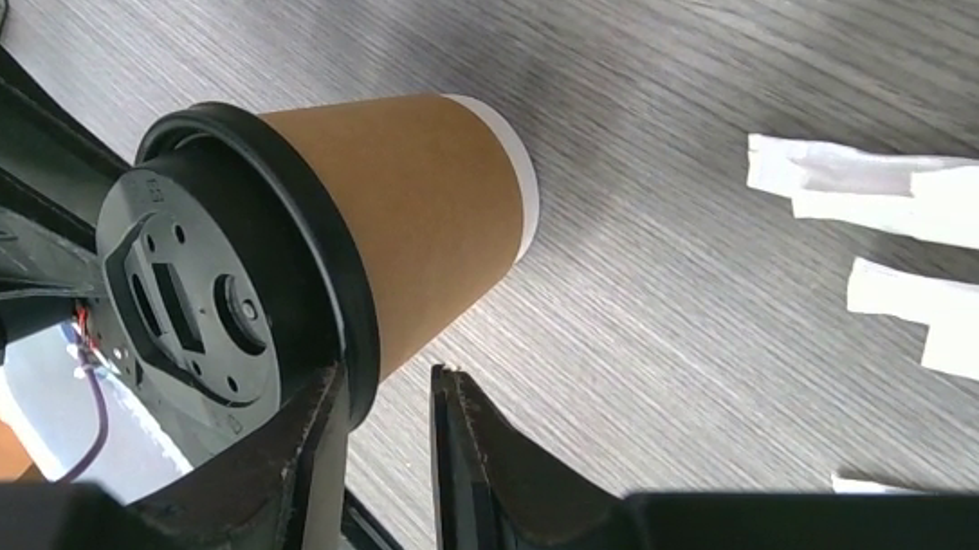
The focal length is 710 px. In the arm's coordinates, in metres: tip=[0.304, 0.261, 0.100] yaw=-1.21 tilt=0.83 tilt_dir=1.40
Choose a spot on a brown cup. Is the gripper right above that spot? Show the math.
Brown cup: at (428, 174)
Where the gripper would land: (602, 259)
Gap right in the image ≈ -0.026 m
Gap up in the image ≈ 0.031 m
Image right, in the arm's axes = (cos(yaw), sin(yaw)) = (cos(-1.21), sin(-1.21)) = (0.353, -0.936)
Image up, in the arm's axes = (-sin(yaw), cos(yaw)) = (0.936, 0.353)
Move = gap right × image right + gap up × image up = -0.026 × (0.353, -0.936) + 0.031 × (0.936, 0.353) = (0.020, 0.035) m
Goal = tip + move = (0.304, 0.261) + (0.020, 0.035) = (0.324, 0.296) m
Length of the move = √(0.020² + 0.035²) = 0.040 m
Lined up (within 0.02 m)? 0.040 ≥ 0.02, so no
